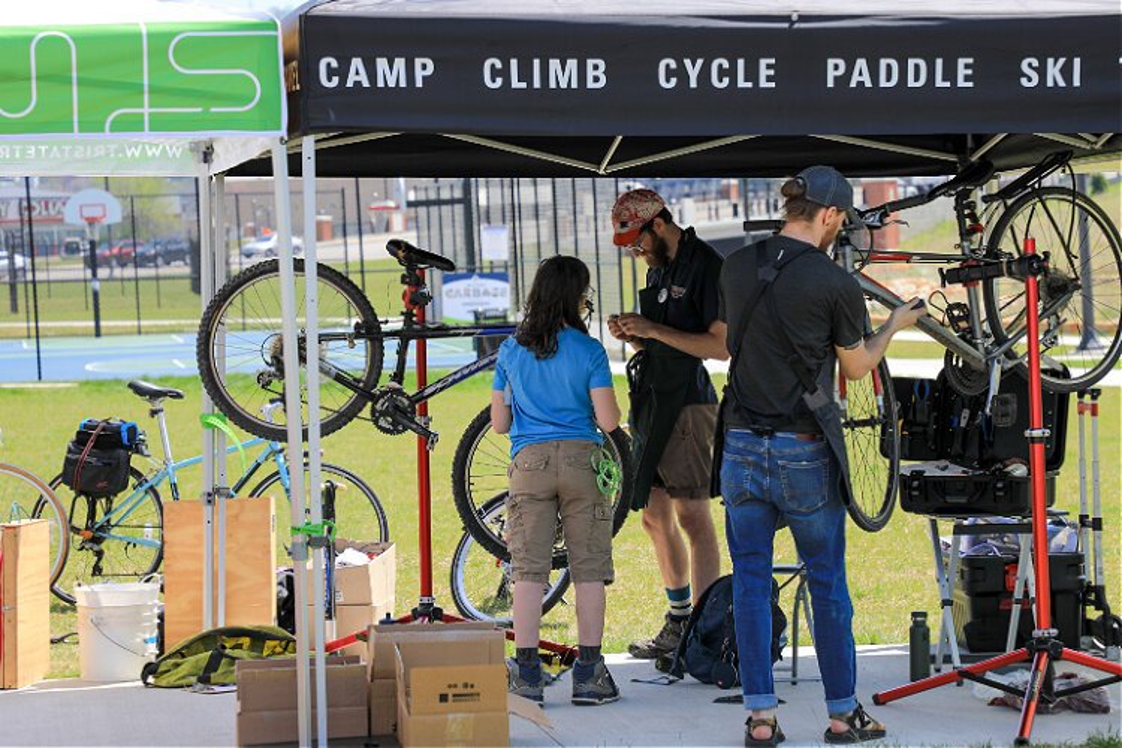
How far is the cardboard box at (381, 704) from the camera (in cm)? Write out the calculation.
Edges: (383, 679), (383, 736)
Actual span: about 19.2 cm
Span in the image = 736 - 679 = 57 px
Focal length: about 3240 px
Distance = focal length * actual span / span in the image = 3240 * 19.2 / 57 = 1091.4 cm
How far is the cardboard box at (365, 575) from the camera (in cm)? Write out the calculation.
Edges: (365, 543), (365, 605)
Actual span: about 26.9 cm
Span in the image = 605 - 543 = 62 px
Distance = focal length * actual span / span in the image = 3240 * 26.9 / 62 = 1405.7 cm
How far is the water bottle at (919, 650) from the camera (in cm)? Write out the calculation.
Edges: (920, 611), (920, 680)
Actual span: about 26.0 cm
Span in the image = 680 - 611 = 69 px
Distance = focal length * actual span / span in the image = 3240 * 26.0 / 69 = 1220.9 cm
